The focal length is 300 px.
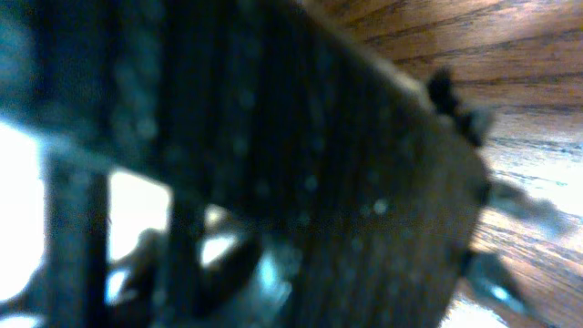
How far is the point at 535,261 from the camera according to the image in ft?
0.215

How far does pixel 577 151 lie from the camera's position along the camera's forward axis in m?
0.056

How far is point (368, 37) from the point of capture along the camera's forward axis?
0.093m

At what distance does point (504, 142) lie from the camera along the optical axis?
0.218ft

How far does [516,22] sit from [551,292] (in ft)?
0.191

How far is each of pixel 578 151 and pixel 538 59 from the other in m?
0.019

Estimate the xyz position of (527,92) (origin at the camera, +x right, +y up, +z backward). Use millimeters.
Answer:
(50, 15, -61)

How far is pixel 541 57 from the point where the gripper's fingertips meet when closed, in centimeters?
8.4

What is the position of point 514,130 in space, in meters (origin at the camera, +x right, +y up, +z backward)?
(0.050, 0.007, -0.064)

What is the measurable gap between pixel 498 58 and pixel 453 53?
1.1cm

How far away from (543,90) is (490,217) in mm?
31

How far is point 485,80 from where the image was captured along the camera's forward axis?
67mm

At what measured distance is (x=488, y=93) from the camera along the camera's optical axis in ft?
0.221

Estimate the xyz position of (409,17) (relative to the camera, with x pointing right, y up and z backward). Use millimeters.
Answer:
(33, 40, -80)

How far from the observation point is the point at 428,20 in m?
0.076

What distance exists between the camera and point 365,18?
0.093 metres

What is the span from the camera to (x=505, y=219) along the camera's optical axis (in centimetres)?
6.9

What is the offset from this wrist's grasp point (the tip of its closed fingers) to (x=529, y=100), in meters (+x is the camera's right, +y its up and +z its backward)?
(0.050, 0.048, 0.034)

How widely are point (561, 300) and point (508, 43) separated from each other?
0.056m
